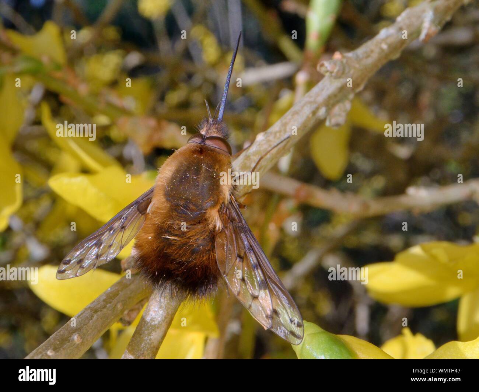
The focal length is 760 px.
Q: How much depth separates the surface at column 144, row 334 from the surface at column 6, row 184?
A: 2.3 cm.
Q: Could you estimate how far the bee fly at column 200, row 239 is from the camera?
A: 4.5 cm.
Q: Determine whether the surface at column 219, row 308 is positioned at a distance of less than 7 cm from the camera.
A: Yes.
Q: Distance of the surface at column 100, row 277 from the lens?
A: 4.9 cm.
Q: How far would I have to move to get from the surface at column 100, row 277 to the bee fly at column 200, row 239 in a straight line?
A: 0.8 cm.
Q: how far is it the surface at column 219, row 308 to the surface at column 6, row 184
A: 2.2 cm.
